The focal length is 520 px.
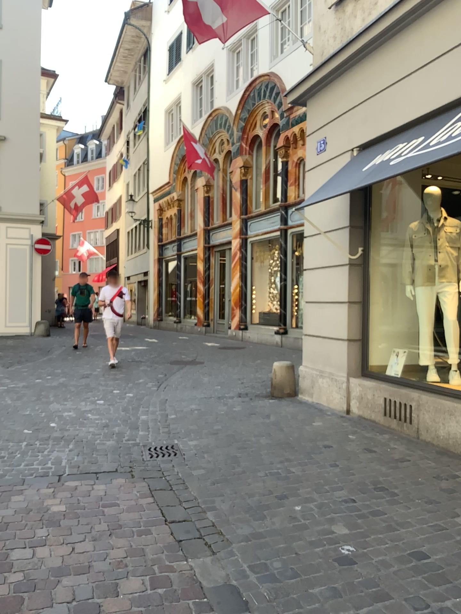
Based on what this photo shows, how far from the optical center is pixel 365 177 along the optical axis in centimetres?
428

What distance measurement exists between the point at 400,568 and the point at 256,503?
1006 millimetres

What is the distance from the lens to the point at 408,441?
4.39m

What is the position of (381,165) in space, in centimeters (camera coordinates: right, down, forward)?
(123, -114, 423)

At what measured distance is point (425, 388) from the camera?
4.46m

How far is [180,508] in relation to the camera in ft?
10.4

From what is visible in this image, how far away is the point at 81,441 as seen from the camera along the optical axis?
14.7 feet

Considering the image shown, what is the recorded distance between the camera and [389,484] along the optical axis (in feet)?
11.4

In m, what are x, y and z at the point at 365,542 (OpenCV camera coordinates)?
(0.70, 1.24, 2.71)

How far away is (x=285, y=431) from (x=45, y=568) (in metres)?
2.71

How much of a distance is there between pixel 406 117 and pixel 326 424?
114 inches

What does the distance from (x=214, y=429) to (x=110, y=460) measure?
116 centimetres

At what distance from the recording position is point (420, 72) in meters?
4.47

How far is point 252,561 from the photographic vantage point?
2553 millimetres

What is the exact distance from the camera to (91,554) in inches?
101

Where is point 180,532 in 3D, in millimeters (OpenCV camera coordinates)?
(-284, 1257, 2861)

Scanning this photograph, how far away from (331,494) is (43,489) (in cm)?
187
